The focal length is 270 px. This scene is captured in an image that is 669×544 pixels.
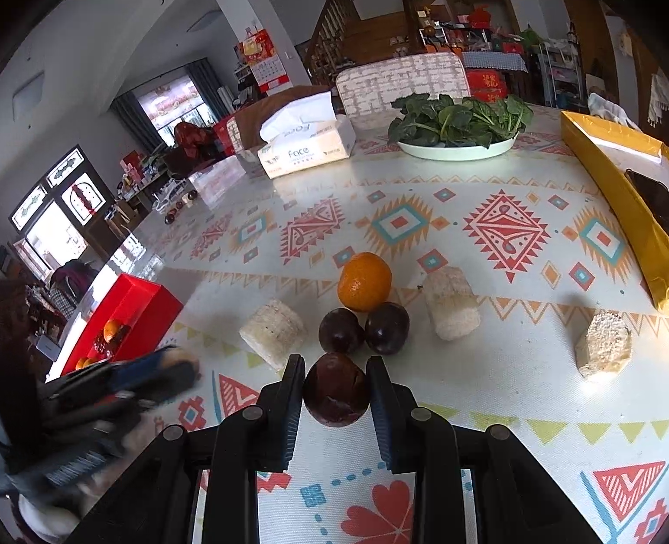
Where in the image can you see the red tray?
(120,315)

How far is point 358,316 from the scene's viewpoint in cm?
16.8

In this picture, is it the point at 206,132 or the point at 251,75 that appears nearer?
the point at 251,75

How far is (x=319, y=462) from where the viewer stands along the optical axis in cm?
11.2

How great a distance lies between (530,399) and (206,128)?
4242mm

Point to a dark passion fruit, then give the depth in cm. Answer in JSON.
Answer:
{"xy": [336, 390], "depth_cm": 9.6}

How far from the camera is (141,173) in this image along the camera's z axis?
3.183m

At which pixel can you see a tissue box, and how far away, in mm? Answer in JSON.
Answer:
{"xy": [306, 148], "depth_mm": 363}

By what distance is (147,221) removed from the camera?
75.0 centimetres

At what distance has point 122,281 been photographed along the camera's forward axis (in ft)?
1.187

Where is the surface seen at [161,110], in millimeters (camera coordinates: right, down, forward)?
(-3874, -3778, 4286)

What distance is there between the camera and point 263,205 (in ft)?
1.174

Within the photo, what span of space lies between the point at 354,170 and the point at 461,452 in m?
0.330

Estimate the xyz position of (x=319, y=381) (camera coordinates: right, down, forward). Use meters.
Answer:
(-0.006, 0.043, 0.100)

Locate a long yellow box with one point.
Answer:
[618,185]

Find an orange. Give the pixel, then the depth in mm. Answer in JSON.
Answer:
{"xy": [365, 281], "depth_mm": 149}

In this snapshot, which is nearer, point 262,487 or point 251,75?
point 262,487

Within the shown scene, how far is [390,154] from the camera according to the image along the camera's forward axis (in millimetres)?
335

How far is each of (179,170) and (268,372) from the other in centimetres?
384.6

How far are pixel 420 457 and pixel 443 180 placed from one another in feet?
0.836

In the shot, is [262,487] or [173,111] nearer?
[262,487]

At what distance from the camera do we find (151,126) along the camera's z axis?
162.75 inches
